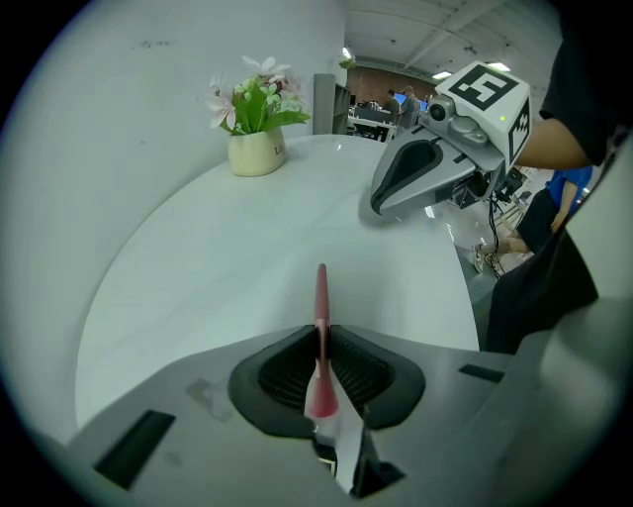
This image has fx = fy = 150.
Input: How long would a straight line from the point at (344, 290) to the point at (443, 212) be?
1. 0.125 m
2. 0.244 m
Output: 2
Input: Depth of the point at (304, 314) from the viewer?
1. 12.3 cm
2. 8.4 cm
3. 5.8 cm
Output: 1
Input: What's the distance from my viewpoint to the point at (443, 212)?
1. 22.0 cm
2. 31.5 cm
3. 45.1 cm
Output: 1
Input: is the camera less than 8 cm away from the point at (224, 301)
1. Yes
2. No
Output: 2
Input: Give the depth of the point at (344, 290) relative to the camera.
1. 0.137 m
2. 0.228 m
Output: 1
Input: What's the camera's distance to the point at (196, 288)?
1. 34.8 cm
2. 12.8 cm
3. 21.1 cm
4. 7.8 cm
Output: 2
